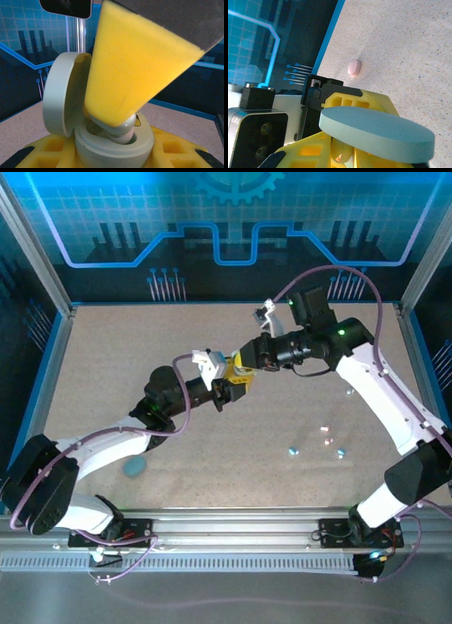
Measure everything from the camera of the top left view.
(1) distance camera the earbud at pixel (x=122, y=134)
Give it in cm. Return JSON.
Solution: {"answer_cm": 5.6}
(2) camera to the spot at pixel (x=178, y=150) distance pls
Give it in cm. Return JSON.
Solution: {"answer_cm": 6.8}
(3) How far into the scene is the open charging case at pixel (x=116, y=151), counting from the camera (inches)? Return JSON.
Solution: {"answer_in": 2.2}
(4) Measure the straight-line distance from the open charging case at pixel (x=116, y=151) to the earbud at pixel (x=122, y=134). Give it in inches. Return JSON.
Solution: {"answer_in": 0.3}
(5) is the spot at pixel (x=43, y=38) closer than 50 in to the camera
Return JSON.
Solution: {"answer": true}
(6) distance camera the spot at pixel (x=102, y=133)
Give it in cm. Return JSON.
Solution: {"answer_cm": 6.6}
